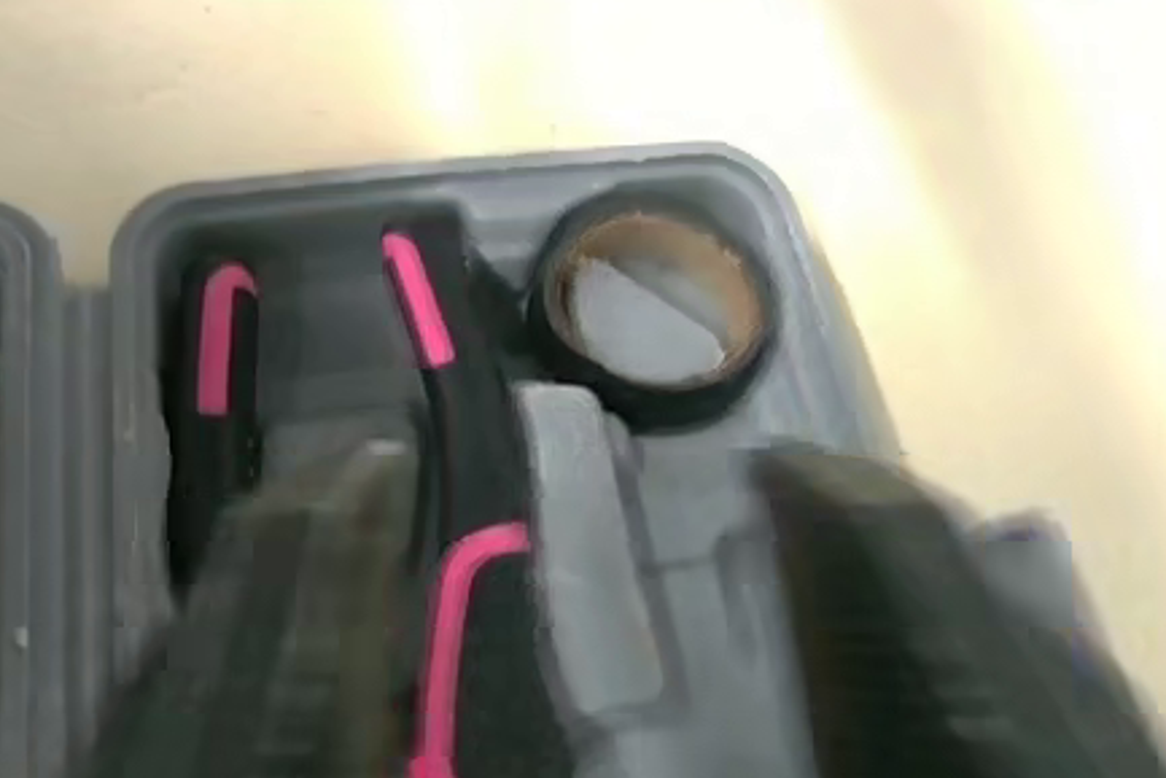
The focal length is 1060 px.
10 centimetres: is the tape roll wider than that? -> No.
